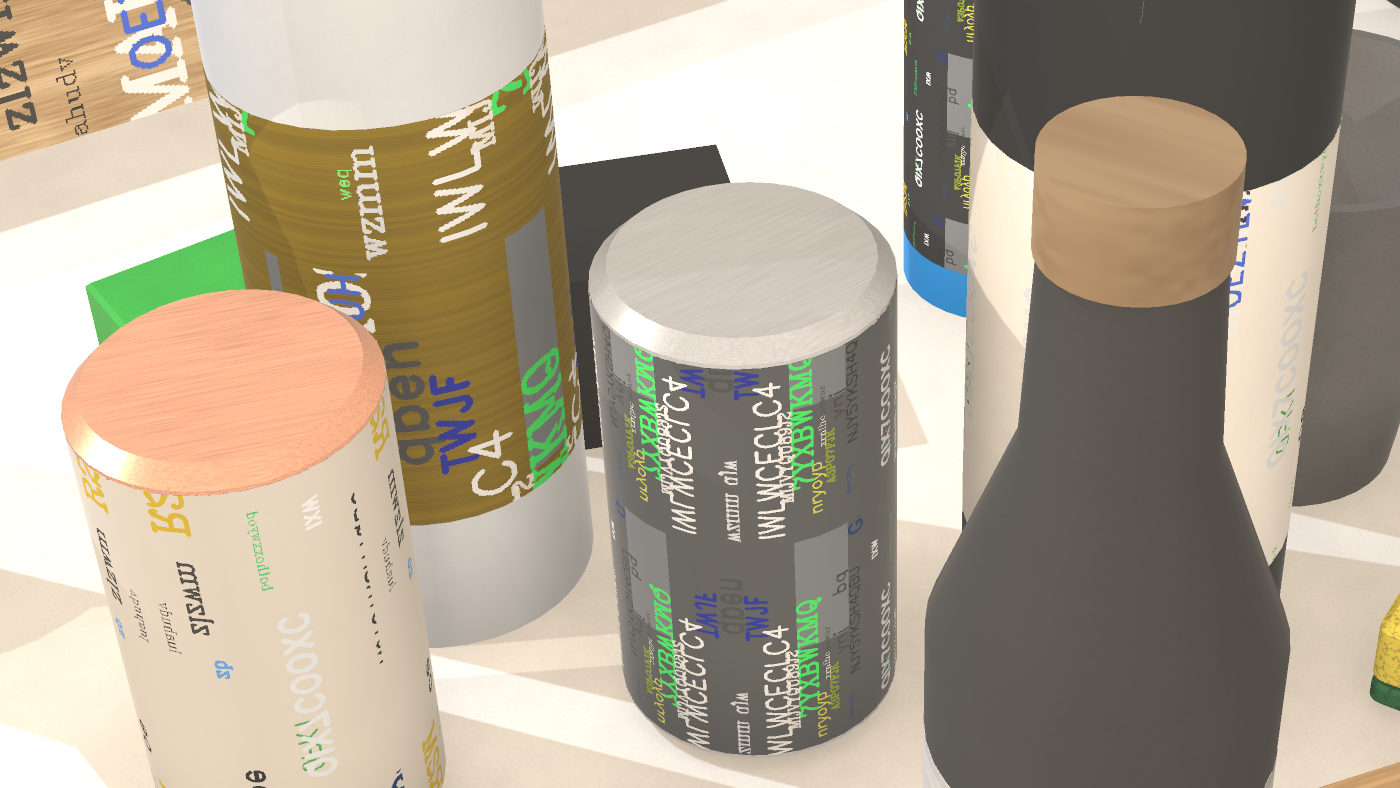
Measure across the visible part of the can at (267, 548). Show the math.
Actual span ≈ 6.4 cm
Edge pixels: (100, 574), (409, 527)
Apparent span = sqrt((409 - 100)^2 + (574 - 527)^2) = 313 px
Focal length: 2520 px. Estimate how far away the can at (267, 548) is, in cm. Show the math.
Distance from the camera = focal length * actual span / apparent span = 2520 * 6.4 / 313 = 51.5 cm
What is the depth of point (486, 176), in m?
0.549
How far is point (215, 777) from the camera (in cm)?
54.0
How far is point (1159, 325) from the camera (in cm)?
36.3
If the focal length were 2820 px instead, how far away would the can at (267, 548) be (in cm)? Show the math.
Distance from the camera = focal length * actual span / apparent span = 2820 * 6.4 / 313 = 57.7 cm
